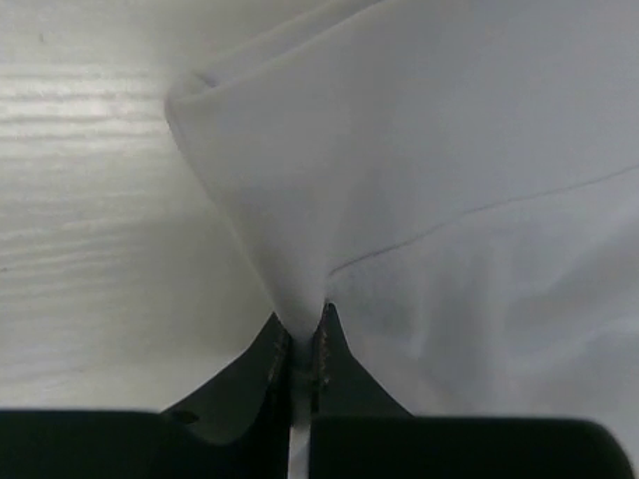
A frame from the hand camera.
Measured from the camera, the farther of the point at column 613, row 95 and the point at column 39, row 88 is the point at column 613, row 95.
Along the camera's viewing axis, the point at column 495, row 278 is 168 mm out.
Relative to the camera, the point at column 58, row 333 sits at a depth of 150 mm.
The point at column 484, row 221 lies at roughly 164 mm from the camera.
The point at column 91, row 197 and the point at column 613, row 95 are 150 mm apart.
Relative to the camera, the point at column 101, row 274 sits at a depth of 148 mm.
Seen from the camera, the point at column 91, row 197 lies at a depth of 143 mm.
